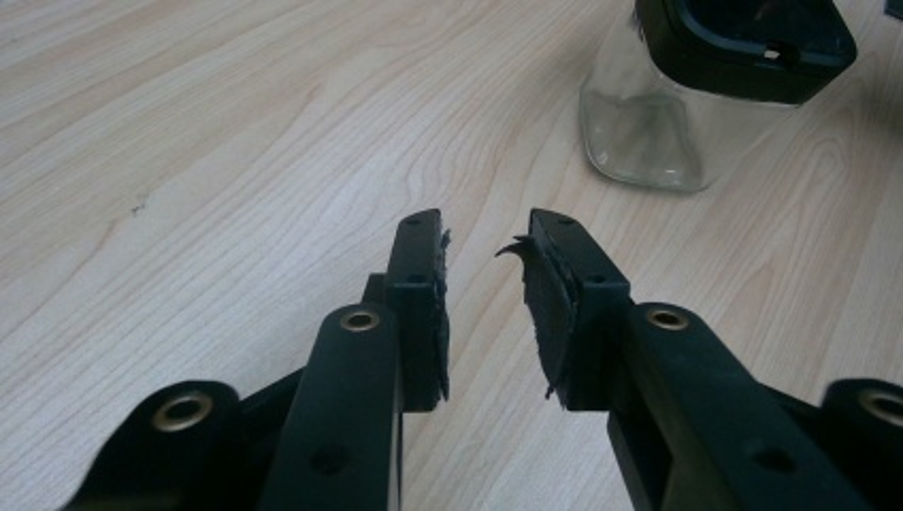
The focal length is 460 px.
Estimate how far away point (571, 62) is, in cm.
27.9
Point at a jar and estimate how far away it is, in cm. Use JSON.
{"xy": [710, 64], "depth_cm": 16.9}
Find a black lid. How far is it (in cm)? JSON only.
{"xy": [761, 50], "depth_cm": 16.5}
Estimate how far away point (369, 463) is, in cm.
5.0
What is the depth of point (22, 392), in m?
0.16
